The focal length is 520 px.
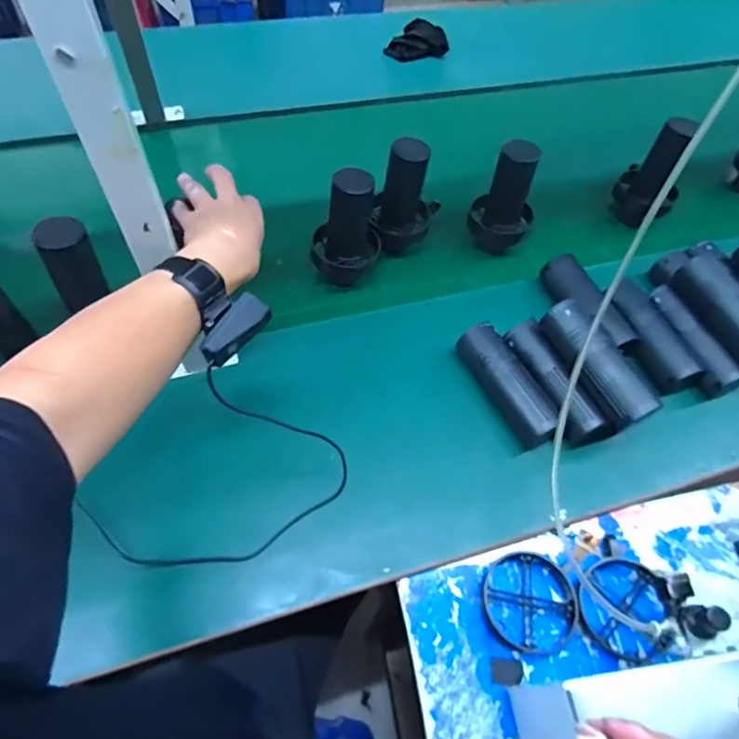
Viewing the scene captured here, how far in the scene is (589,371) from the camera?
24.21 inches

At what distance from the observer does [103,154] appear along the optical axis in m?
0.390

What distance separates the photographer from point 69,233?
57.0 centimetres

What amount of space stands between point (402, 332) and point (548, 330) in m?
0.195

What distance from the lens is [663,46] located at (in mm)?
1260

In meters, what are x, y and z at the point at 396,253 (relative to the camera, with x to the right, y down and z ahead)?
(0.045, -0.191, 0.857)

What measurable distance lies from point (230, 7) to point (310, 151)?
171.8 cm

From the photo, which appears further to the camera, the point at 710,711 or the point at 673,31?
the point at 673,31

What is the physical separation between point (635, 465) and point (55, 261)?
2.392 feet

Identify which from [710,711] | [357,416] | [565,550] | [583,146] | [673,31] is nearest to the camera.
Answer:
[710,711]

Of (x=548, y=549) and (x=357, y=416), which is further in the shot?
(x=357, y=416)

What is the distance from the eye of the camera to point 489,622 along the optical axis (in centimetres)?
54.7

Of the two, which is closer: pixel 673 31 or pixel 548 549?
pixel 548 549

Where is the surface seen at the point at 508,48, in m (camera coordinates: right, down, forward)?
(0.311, -0.716, 1.161)

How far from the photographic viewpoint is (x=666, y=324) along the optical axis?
28.55 inches

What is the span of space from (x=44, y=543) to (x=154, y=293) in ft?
0.669

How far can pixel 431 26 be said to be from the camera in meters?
1.133

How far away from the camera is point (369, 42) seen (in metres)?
1.162

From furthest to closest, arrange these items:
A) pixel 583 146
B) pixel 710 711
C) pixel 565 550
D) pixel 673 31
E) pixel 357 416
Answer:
1. pixel 673 31
2. pixel 583 146
3. pixel 357 416
4. pixel 565 550
5. pixel 710 711

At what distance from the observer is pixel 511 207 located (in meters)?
0.771

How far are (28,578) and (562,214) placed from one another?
0.903 meters

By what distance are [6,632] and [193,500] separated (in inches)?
13.75

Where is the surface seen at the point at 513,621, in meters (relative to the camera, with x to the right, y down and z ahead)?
(0.152, 0.266, 0.551)
